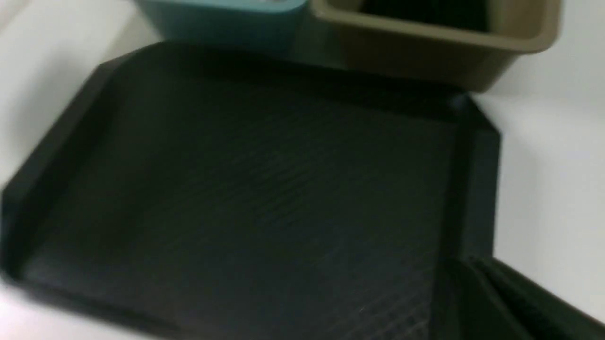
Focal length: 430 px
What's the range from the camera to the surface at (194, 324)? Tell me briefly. I'd estimate 336 mm.
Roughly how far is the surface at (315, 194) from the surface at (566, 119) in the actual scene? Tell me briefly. ~276 mm
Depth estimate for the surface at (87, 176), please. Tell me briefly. 426 mm, roughly.
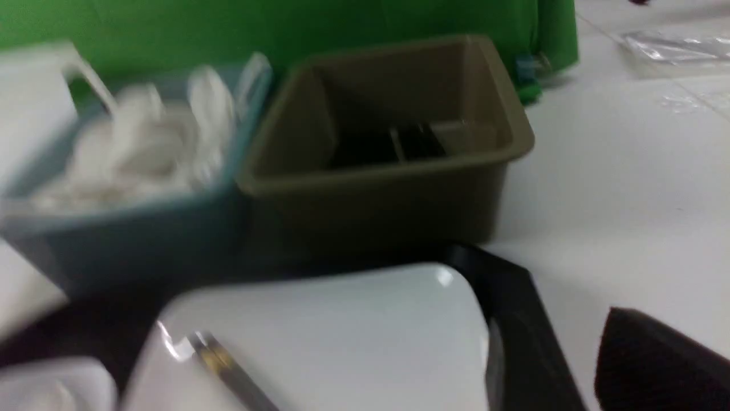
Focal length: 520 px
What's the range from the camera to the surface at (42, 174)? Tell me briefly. I'd estimate 508 mm.
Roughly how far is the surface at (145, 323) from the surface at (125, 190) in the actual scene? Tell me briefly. ~131 mm
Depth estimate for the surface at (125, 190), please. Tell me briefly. 483 mm, roughly.
